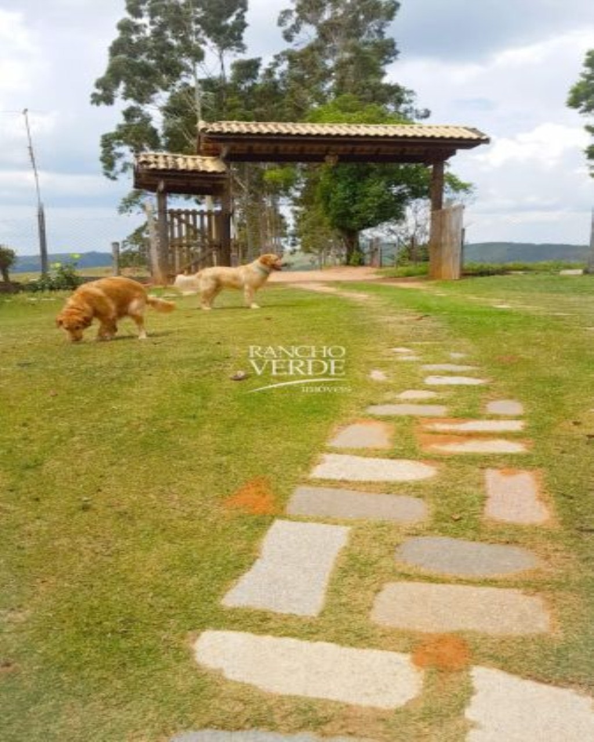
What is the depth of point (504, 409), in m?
4.340
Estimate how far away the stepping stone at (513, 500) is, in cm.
306.6
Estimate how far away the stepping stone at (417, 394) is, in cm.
471.5
